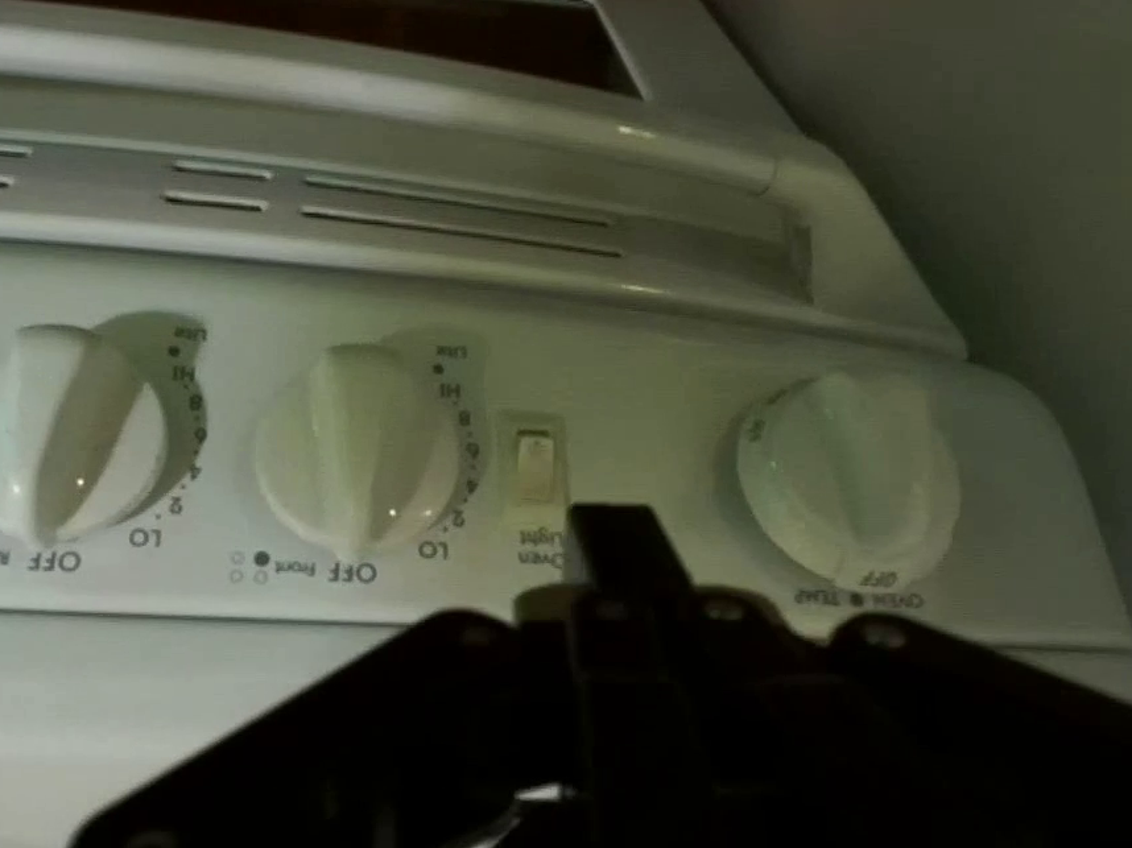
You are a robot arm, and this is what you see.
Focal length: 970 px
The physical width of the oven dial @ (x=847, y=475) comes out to 0.05 metres.
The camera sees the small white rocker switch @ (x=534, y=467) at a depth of 0.25 metres.
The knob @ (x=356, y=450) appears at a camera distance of 0.22 metres.
